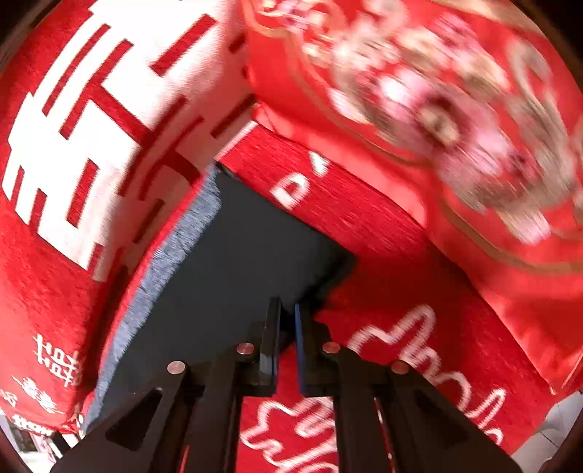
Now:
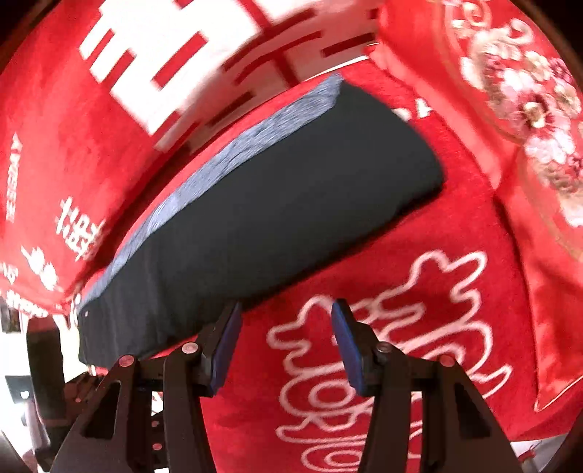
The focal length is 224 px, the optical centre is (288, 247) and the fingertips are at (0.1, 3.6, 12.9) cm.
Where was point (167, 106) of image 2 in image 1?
[88, 240]
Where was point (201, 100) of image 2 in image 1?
[115, 227]
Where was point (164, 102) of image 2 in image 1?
[84, 238]
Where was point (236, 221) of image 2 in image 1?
[179, 341]
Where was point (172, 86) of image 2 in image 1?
[85, 220]
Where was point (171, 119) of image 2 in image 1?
[97, 251]
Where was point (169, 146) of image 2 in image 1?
[106, 275]
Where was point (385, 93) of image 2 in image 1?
[278, 159]
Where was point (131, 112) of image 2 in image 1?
[61, 252]
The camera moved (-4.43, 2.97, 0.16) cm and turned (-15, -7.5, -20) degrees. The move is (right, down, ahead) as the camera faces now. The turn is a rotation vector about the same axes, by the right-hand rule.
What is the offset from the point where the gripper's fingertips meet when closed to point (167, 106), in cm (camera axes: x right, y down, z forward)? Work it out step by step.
In image 1: (88, 240)
Lens distortion: too large to triangulate
Estimated depth ≈ 18.5 cm
Right of the camera ≈ -13.5 cm
Down from the camera ≈ -15.8 cm
Offset = (right, down, depth) - fingertips = (-13.5, -15.8, 18.5) - (0.1, 3.6, 12.9) = (-13.6, -19.4, 5.6) cm
Would closing now pinch that exact spot? no
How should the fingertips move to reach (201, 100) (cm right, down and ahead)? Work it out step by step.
In image 1: (115, 227)
Lens distortion: too large to triangulate
Estimated depth ≈ 20.1 cm
Right of the camera ≈ -9.9 cm
Down from the camera ≈ -16.8 cm
Offset = (right, down, depth) - fingertips = (-9.9, -16.8, 20.1) - (0.1, 3.6, 12.9) = (-10.0, -20.4, 7.2) cm
Would closing now pinch that exact spot? no
